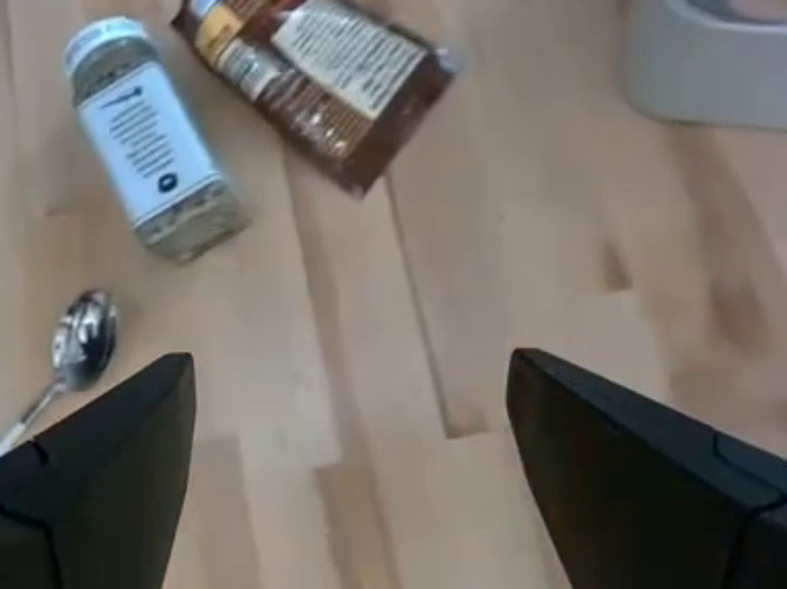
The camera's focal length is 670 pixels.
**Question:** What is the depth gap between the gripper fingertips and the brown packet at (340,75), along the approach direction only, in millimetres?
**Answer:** That'd be 226 millimetres.

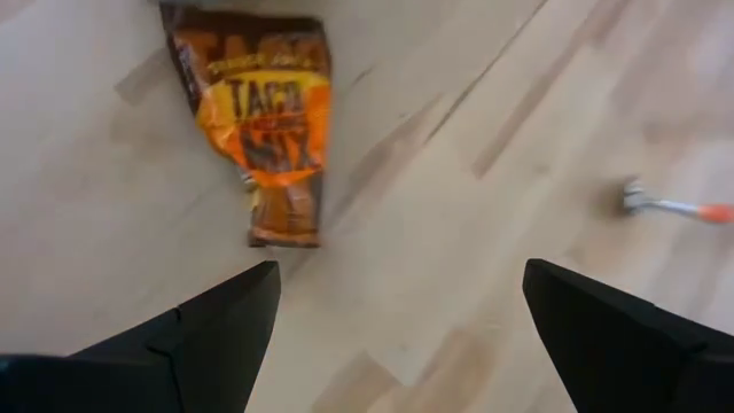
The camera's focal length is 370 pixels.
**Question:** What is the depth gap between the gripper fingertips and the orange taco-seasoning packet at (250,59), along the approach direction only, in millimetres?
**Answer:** That'd be 90 millimetres.

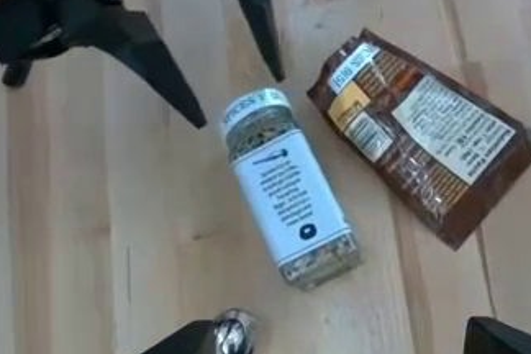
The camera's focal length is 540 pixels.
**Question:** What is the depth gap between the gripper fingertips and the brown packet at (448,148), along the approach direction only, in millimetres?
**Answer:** That'd be 207 millimetres.

